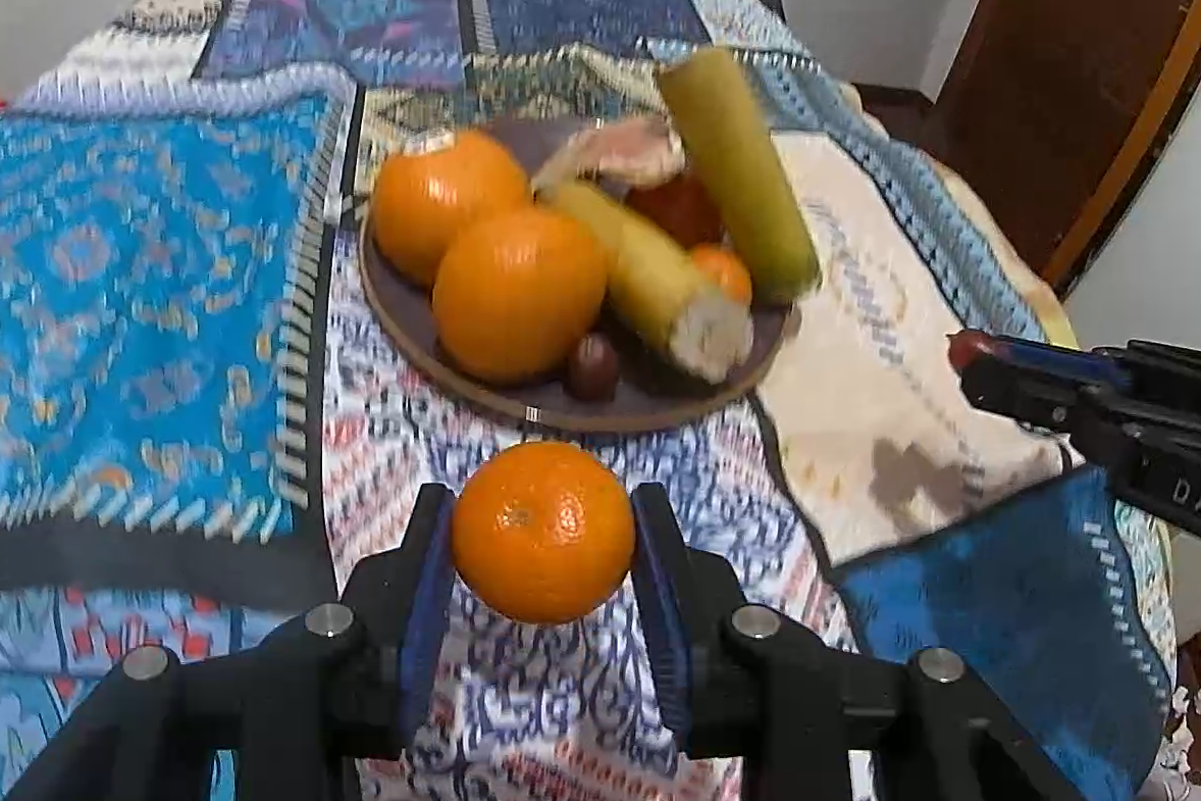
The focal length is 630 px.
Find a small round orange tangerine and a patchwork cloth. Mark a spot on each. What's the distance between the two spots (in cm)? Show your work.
Small round orange tangerine: pixel (541, 534), depth ≈ 10.0 cm
Patchwork cloth: pixel (111, 405), depth ≈ 19.7 cm
Gap across the image ≈ 16.6 cm
Depth gap = 19.7 − 10.0 = 9.7 cm
Straight-line distance = √(gap across the image² + depth gap²) = √(16.6² + 9.7²) = 19.2 cm
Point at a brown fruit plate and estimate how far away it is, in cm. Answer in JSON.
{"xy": [655, 396], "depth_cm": 23.6}
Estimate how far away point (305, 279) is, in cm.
24.3
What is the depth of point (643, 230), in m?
0.238
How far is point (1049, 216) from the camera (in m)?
1.476
